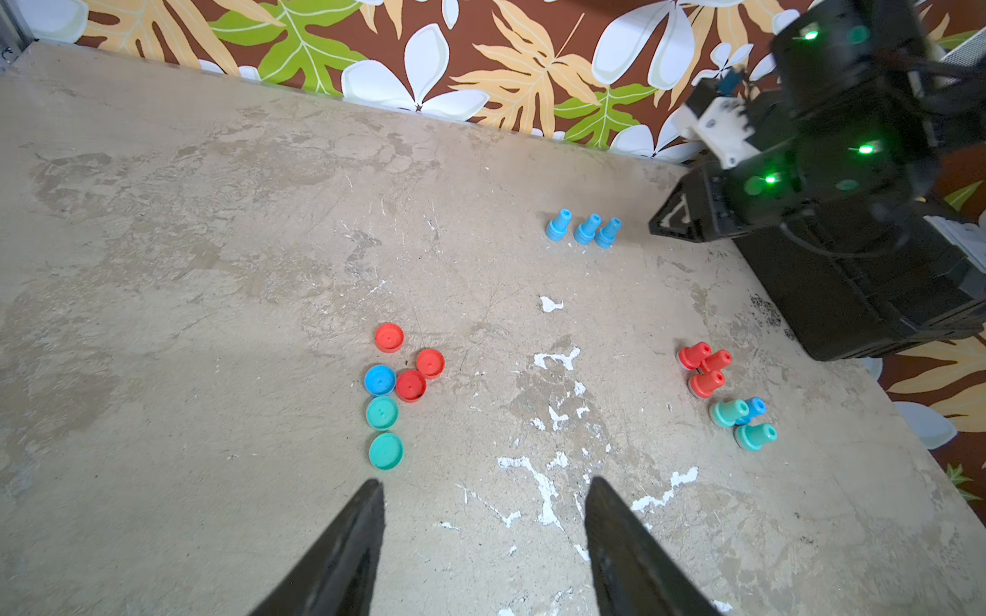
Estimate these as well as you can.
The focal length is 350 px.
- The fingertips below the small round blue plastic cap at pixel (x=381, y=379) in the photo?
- Yes.
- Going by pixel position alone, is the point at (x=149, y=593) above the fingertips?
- No.
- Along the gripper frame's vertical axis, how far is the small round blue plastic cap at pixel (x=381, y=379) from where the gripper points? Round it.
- Shift 0.10 meters down.
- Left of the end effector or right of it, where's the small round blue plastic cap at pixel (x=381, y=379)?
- Left, judging by the image.
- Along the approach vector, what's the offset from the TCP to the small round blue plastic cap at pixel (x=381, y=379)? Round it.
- 0.18 meters ahead.
